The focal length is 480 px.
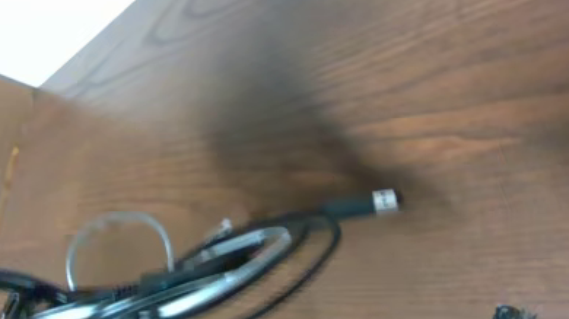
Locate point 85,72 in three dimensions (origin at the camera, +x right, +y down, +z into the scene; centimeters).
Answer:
(-31.8, -13.9, 78.4)

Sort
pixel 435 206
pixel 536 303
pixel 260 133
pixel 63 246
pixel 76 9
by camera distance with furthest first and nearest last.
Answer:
pixel 76 9 → pixel 63 246 → pixel 260 133 → pixel 435 206 → pixel 536 303

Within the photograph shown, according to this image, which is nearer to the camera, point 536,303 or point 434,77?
point 536,303

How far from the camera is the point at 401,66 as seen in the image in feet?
0.97

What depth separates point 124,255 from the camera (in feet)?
1.61

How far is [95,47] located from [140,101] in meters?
0.27

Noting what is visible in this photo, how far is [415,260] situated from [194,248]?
0.700ft

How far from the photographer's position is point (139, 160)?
20.96 inches

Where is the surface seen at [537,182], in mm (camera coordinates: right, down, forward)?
(117, 11, 212)

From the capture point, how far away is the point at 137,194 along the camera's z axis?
510 millimetres

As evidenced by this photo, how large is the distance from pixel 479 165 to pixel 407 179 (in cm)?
4.2

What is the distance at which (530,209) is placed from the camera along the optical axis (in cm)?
21.0

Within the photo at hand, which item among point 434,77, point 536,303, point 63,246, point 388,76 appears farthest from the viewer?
point 63,246

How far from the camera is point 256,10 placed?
44.5 centimetres

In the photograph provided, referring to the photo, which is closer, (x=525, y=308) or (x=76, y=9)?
(x=525, y=308)

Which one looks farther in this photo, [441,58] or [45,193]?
[45,193]

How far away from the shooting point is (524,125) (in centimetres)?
22.4

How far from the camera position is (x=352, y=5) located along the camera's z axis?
34.7cm

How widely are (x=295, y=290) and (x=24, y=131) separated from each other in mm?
858

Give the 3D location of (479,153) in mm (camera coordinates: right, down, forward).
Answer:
(99, -3, 237)

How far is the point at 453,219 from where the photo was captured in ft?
0.78

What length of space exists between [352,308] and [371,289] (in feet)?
0.06

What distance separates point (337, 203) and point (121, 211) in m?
0.32
